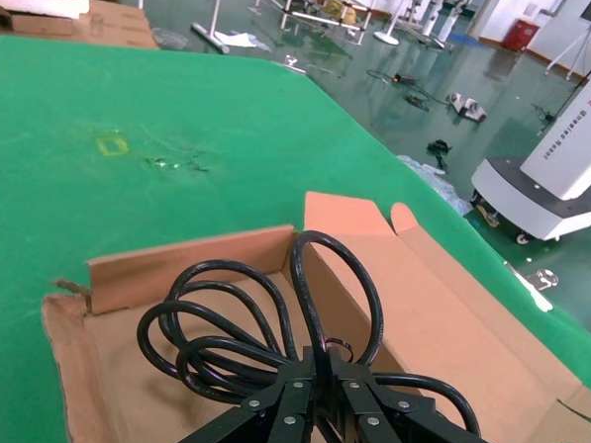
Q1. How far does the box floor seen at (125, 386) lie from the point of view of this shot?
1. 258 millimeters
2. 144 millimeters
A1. 1.

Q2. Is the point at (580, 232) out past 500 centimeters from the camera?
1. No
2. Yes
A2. 1.

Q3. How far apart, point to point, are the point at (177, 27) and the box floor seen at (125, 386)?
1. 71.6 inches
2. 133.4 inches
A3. 2.

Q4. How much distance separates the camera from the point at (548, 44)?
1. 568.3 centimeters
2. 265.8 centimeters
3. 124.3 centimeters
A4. 1.

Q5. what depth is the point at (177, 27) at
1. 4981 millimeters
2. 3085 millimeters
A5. 2.

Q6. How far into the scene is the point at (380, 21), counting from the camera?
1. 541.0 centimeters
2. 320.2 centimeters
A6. 1.

